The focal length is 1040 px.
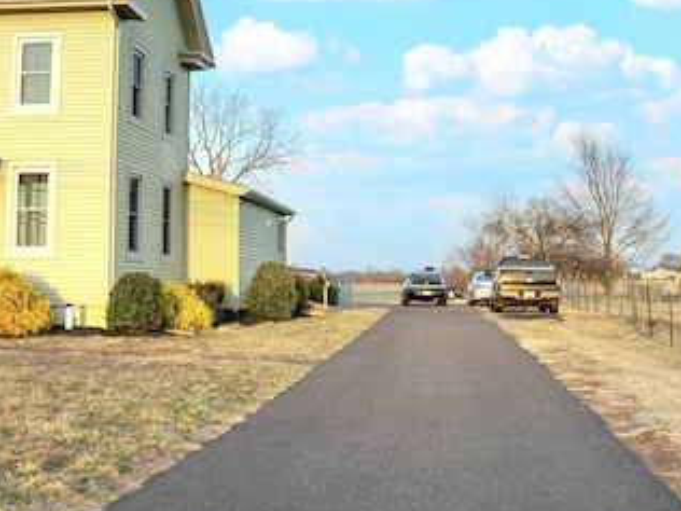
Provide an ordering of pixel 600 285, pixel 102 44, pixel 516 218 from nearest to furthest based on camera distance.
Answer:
pixel 102 44
pixel 600 285
pixel 516 218

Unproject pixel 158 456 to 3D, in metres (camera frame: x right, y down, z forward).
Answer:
(-1.51, 1.66, 8.92)

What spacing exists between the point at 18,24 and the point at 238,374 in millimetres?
10458

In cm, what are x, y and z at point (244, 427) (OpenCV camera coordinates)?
(-92, 168, 1037)

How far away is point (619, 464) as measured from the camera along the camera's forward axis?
27.7 ft

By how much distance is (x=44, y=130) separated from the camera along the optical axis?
21229mm

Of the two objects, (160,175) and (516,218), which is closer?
(160,175)

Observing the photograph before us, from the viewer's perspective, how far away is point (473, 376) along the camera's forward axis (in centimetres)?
1487

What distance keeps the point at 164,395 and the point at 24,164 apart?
417 inches

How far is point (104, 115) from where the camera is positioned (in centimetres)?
2100

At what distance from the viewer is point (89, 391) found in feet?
40.8

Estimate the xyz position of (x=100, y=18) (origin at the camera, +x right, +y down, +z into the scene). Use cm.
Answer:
(-479, -476, 2105)

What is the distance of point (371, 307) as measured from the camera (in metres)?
41.6

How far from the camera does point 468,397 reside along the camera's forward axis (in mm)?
12535

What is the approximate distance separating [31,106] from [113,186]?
2359 millimetres

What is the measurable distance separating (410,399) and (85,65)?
39.2 feet

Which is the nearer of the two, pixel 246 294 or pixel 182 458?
pixel 182 458

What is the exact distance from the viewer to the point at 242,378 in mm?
14181

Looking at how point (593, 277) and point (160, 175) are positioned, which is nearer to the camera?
point (160, 175)

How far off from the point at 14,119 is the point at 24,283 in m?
3.43

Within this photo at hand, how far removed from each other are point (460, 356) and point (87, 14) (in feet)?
33.6

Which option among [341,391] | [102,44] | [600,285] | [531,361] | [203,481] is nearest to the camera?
[203,481]

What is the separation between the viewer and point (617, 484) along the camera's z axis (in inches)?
303
